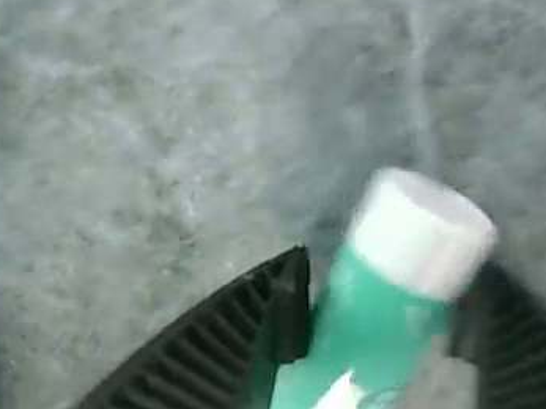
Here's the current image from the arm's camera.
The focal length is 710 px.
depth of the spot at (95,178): 129 millimetres.
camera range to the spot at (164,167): 124 millimetres.
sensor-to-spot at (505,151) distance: 106 millimetres.
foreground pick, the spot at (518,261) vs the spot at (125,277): The spot at (518,261).
